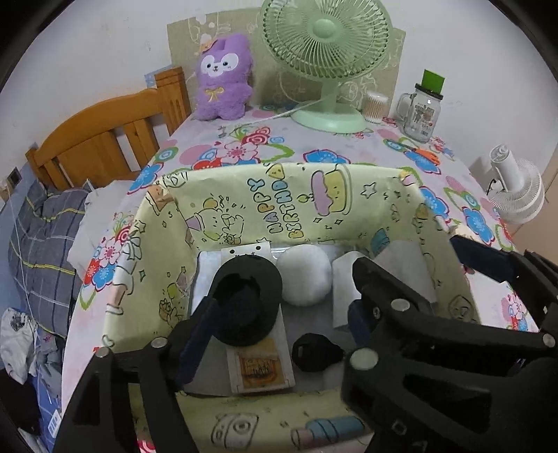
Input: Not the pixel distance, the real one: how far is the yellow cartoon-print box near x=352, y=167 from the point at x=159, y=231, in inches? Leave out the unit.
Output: 5.6
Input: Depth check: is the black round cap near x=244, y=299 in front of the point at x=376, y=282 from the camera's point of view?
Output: no
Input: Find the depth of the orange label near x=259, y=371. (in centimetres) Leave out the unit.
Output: 12.4
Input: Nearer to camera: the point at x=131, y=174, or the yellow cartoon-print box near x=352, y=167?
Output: yellow cartoon-print box near x=352, y=167
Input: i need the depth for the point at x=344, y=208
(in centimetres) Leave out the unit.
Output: 16.4
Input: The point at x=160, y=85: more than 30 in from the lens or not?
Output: no
